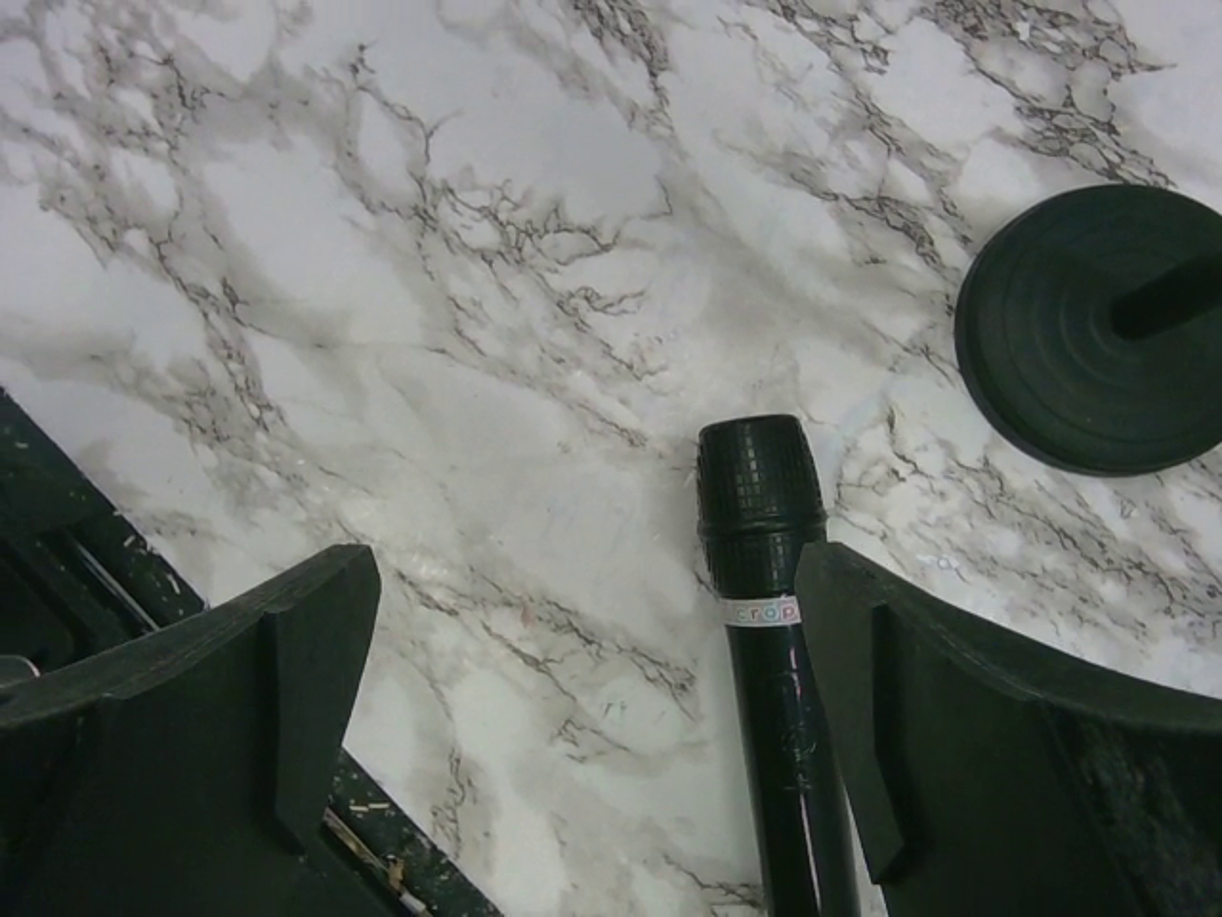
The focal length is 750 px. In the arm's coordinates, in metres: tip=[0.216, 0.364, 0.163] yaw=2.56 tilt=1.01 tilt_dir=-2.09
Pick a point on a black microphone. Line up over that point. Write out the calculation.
Black microphone: at (760, 505)
Where the gripper would land: (640, 565)
Gap right in the image ≈ 0.044 m
Gap up in the image ≈ 0.019 m
Image right, in the arm's axes = (cos(yaw), sin(yaw)) = (cos(2.56), sin(2.56)) = (-0.836, 0.549)
Image up, in the arm's axes = (-sin(yaw), cos(yaw)) = (-0.549, -0.836)
Move = gap right · image right + gap up · image up = 0.044 · (-0.836, 0.549) + 0.019 · (-0.549, -0.836) = (-0.047, 0.008) m
Goal = tip + move = (0.216, 0.364) + (-0.047, 0.008) = (0.169, 0.372) m
Distance to move = √((-0.047)² + 0.008²) = 0.048 m
Lined up before the move (within 0.02 m)? 0.048 ≥ 0.02, so no
